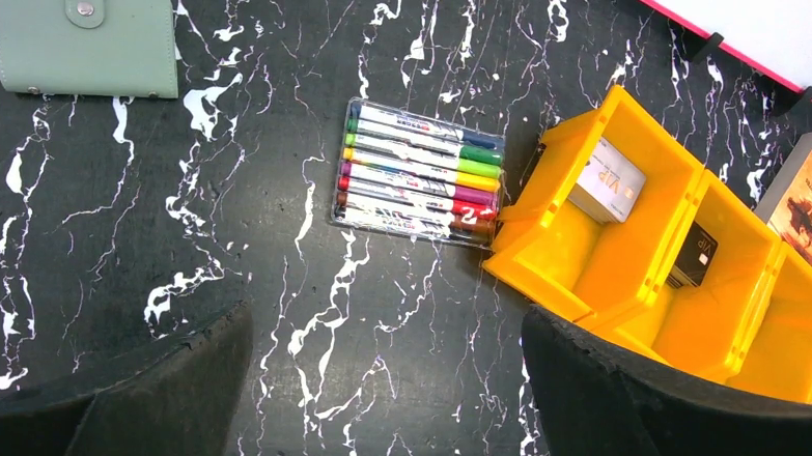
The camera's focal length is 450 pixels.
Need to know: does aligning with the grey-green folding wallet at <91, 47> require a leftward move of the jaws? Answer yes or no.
yes

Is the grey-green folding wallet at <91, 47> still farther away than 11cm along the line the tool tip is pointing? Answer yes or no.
yes

